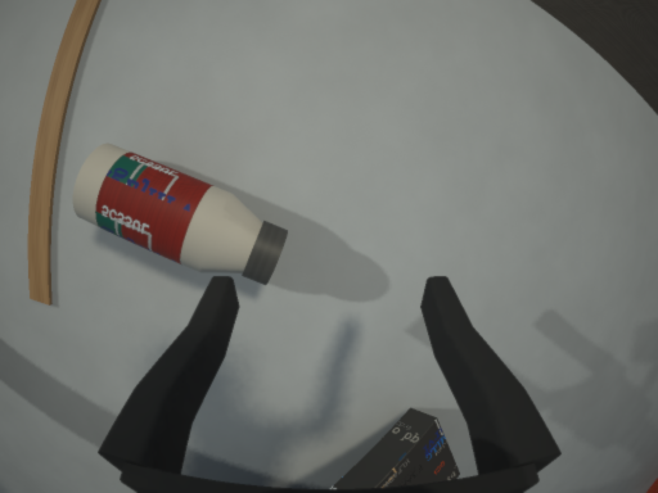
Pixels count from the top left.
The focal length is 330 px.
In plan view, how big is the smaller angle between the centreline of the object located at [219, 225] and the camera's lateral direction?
~24°

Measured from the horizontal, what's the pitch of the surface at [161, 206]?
~17°

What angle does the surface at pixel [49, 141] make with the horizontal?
~0°

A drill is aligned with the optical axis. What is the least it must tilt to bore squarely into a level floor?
~14°

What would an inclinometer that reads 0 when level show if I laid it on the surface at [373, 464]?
~90°

